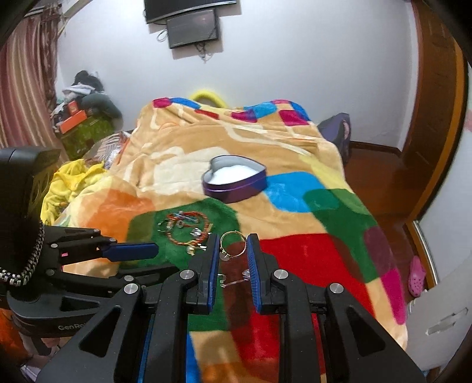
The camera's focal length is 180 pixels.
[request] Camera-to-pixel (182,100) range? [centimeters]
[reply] 76.7 cm
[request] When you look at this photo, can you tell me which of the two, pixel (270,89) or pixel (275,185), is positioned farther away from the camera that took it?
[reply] Pixel (270,89)
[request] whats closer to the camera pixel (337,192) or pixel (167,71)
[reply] Pixel (337,192)
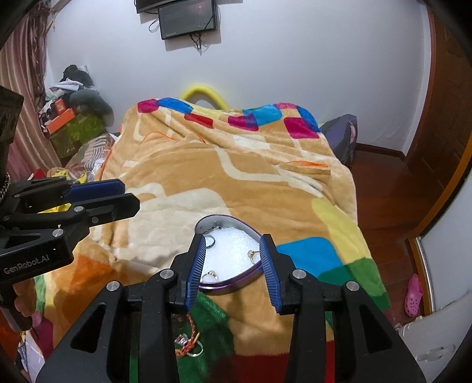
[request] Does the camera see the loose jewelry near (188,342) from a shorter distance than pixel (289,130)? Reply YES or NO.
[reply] YES
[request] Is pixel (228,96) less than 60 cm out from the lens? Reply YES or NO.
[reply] NO
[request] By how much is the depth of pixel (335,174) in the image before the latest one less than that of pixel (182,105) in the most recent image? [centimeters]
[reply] 34.4 cm
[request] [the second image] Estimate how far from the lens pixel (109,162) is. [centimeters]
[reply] 52.6 cm
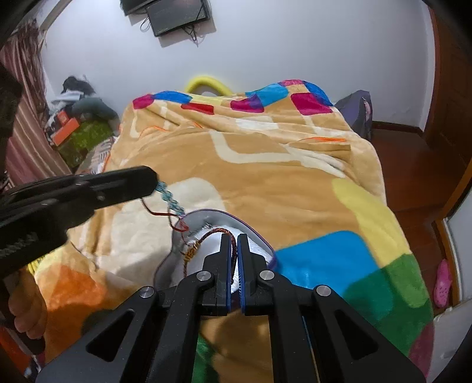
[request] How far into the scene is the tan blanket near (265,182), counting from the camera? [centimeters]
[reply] 22.2 cm
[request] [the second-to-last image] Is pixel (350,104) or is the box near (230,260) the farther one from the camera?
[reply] Pixel (350,104)
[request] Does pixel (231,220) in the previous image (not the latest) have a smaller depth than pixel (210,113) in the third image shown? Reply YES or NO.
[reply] YES
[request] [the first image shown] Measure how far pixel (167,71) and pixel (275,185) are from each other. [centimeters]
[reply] 150.8 cm
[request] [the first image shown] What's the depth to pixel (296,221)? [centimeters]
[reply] 21.8 cm
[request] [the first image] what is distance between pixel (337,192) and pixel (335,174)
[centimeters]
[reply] 6.9 cm
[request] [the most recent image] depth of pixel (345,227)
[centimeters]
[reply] 15.5 cm
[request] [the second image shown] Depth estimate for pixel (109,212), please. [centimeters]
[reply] 10.3 cm
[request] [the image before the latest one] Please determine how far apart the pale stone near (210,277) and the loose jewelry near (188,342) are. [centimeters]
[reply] 8.0 cm
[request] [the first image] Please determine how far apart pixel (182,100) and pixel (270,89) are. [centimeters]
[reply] 83.8 cm
